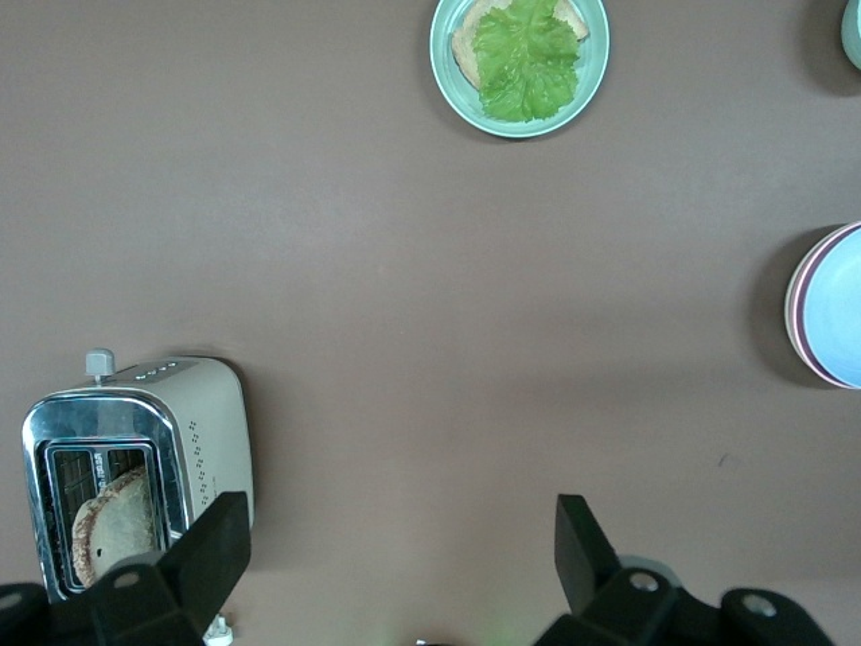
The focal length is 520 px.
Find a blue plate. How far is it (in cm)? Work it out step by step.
Location: (837, 310)
Edge pixels: (832, 249), (832, 374)
Size in the image = 374 − 249 = 125 px
True size ≈ 14.1 cm
Distance = focal length × true size ÷ size in the image = 520 × 14.1 ÷ 125 = 58.7 cm
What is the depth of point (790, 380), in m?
0.645
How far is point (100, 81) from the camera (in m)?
0.610
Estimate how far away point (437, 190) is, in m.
0.620
